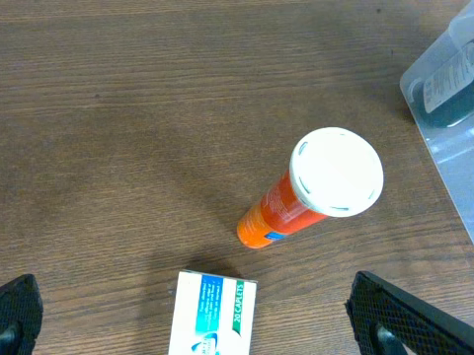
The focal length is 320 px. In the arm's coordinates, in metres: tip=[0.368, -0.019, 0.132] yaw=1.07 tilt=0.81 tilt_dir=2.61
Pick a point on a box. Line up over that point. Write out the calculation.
Box: at (213, 311)
Spot straight below the gripper: (190, 295)
Offset right in the image ≈ 0.014 m
Offset up in the image ≈ -0.009 m
Image right, in the arm's axes = (cos(yaw), sin(yaw)) = (cos(1.07), sin(1.07)) = (0.480, 0.877)
Image up, in the arm's axes = (-sin(yaw), cos(yaw)) = (-0.877, 0.480)
Move = offset right × image right + offset up × image up = 0.014 × (0.480, 0.877) + (-0.009) × (-0.877, 0.480) = (0.015, 0.008) m
New position = tip + move = (0.368, -0.019) + (0.015, 0.008) = (0.383, -0.011) m
Length of the move = √(0.015² + 0.008²) = 0.017 m
Already lined up (within 0.02 m)? 0.017 < 0.02, so yes
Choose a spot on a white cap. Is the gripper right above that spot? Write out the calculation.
White cap: at (337, 174)
Spot straight below the gripper: (190, 295)
Offset right in the image ≈ 0.051 m
Offset up in the image ≈ 0.040 m
Image right, in the arm's axes = (cos(yaw), sin(yaw)) = (cos(1.07), sin(1.07)) = (0.480, 0.877)
Image up, in the arm's axes = (-sin(yaw), cos(yaw)) = (-0.877, 0.480)
Move = offset right × image right + offset up × image up = 0.051 × (0.480, 0.877) + 0.040 × (-0.877, 0.480) = (-0.011, 0.064) m
New position = tip + move = (0.368, -0.019) + (-0.011, 0.064) = (0.357, 0.045) m
Length of the move = √((-0.011)² + 0.064²) = 0.065 m
Lined up (within 0.02 m)? 0.065 ≥ 0.02, so no
